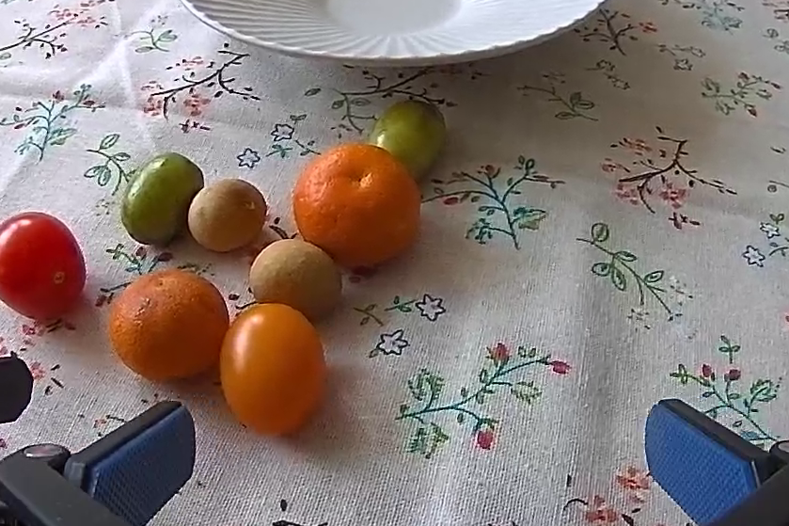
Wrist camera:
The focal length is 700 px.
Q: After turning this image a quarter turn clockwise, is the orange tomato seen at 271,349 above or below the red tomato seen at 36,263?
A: below
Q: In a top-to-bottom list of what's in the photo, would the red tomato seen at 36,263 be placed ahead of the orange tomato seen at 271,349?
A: yes
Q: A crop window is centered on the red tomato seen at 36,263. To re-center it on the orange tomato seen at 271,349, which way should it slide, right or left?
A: right
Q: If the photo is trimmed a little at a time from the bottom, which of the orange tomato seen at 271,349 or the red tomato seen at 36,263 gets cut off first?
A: the orange tomato
